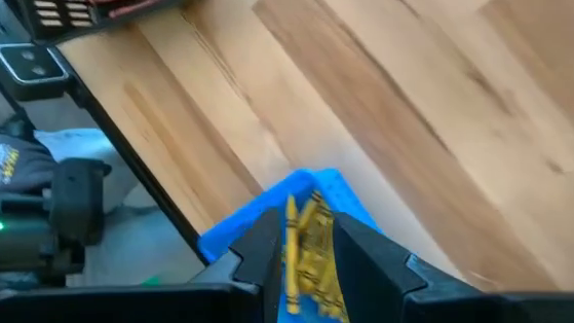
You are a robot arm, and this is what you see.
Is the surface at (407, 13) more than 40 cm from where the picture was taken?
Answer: No
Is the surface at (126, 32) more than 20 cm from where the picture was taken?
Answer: Yes
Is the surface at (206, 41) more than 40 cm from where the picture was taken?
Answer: No
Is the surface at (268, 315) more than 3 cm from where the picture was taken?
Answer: Yes
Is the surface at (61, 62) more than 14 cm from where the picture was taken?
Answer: Yes
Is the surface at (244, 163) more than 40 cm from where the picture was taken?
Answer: No
